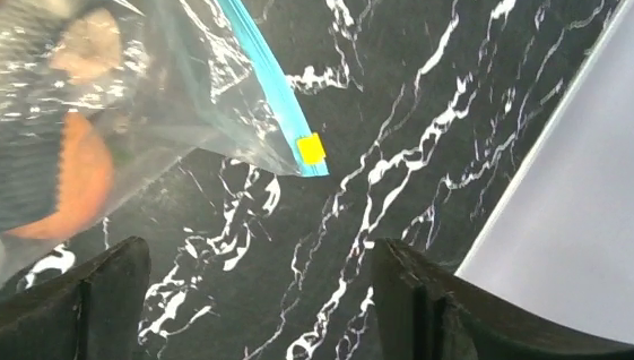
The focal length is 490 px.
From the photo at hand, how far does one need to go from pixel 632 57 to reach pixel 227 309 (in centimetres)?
42.6

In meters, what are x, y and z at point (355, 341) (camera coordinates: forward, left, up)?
(0.448, -0.034, -0.147)

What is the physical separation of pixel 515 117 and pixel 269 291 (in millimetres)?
257

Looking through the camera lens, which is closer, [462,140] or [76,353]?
[76,353]

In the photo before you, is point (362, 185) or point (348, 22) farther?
point (362, 185)

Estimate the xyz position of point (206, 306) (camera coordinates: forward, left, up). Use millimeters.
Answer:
(366, 85, -96)

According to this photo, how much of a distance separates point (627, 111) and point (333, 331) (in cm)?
32.8

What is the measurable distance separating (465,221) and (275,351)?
0.674 feet

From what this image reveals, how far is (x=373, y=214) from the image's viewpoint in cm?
40.5

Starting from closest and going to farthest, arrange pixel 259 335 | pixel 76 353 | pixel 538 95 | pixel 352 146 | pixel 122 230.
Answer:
pixel 76 353, pixel 122 230, pixel 352 146, pixel 259 335, pixel 538 95

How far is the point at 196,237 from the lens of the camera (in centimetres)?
34.3

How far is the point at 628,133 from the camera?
44.5 centimetres

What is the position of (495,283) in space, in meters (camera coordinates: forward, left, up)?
(0.483, -0.172, -0.100)

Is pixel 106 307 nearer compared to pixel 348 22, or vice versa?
pixel 106 307

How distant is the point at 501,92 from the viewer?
1.368 ft

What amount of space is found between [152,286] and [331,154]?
162mm

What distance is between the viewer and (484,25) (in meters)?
0.385

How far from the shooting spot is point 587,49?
17.41 inches

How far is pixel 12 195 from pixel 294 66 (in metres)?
0.194

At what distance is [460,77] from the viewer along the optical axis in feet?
1.291

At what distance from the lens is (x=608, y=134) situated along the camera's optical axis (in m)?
0.460

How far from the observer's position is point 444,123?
1.324 feet

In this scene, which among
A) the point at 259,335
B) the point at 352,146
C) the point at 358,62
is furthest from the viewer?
the point at 259,335
